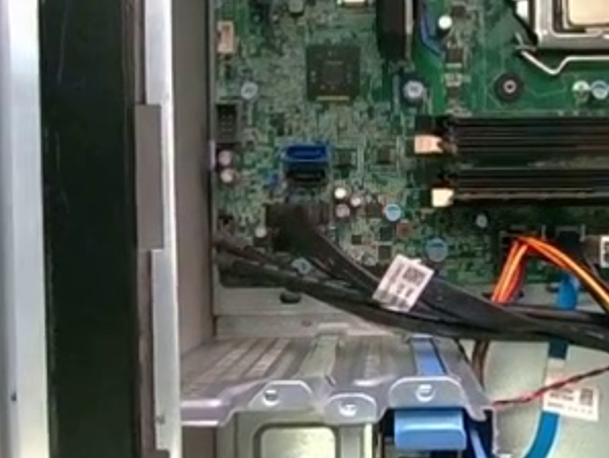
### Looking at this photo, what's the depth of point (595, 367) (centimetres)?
28.8 centimetres

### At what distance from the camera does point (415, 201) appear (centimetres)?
32.5 centimetres

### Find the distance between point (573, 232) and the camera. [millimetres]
305 millimetres

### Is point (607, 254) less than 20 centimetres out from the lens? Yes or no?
No

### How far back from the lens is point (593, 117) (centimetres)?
31.4 centimetres

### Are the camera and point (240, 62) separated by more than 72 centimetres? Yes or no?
No

